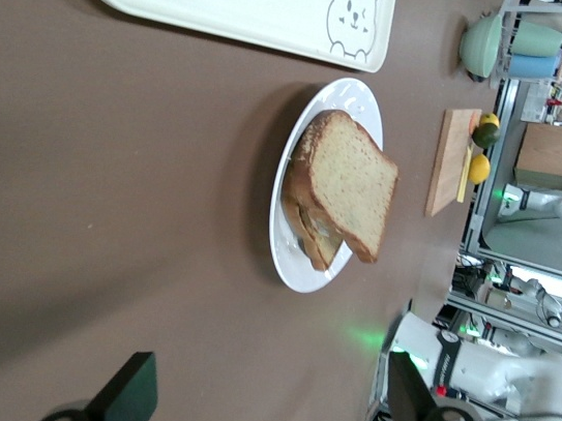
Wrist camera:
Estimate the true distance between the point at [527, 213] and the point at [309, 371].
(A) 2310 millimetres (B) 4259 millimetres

(A)

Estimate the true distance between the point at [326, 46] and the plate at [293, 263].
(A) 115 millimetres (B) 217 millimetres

(B)

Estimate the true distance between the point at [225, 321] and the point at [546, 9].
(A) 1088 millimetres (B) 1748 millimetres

(A)

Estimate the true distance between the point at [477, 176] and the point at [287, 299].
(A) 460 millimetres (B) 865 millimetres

(B)

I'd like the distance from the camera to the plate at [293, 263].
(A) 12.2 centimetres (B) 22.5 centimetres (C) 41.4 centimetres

(C)

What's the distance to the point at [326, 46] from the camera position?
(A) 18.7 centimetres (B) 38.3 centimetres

(B)

